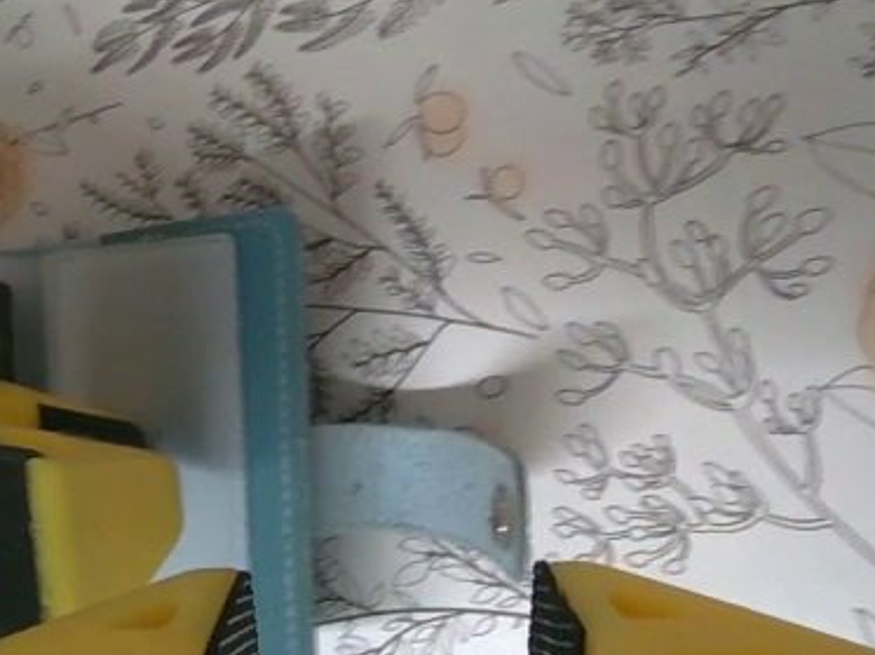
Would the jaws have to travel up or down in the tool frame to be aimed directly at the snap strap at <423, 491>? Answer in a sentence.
Shift down.
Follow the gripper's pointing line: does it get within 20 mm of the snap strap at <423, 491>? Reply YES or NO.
NO.
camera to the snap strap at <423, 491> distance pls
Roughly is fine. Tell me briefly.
180 mm, roughly.
